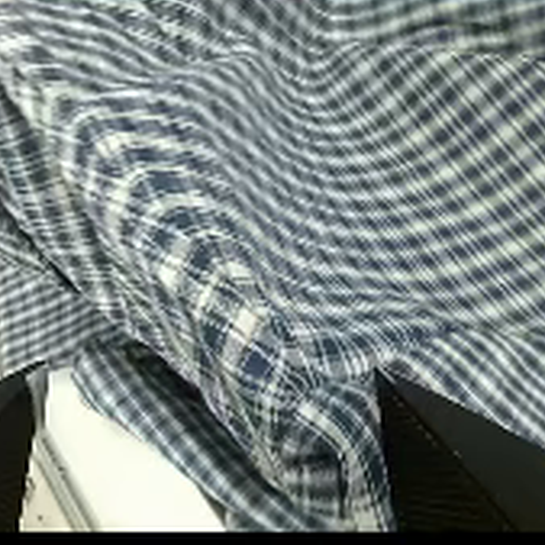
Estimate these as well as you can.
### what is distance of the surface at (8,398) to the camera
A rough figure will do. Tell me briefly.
Looking through the camera, the surface at (8,398) is about 13 cm away.

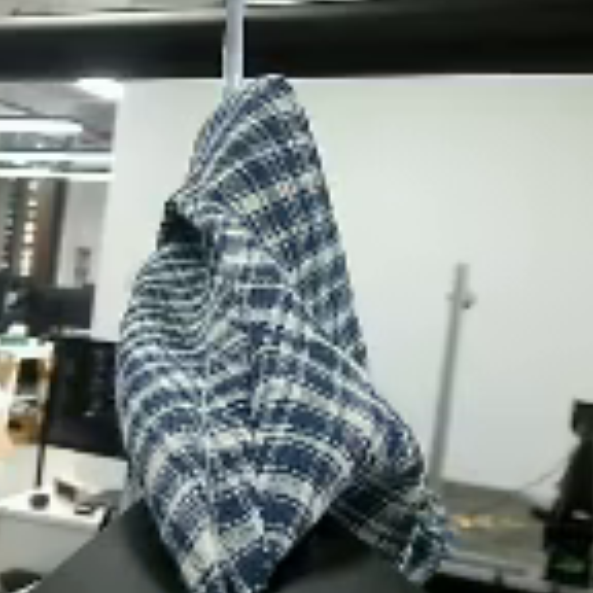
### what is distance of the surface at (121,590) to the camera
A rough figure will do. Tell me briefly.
Looking through the camera, the surface at (121,590) is about 10 cm away.

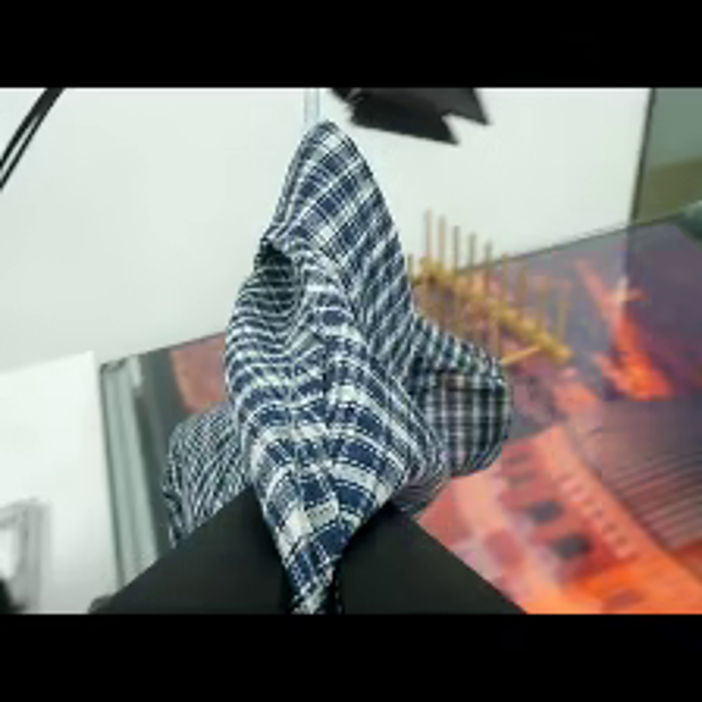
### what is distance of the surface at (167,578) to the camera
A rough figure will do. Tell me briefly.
Looking through the camera, the surface at (167,578) is about 10 cm away.

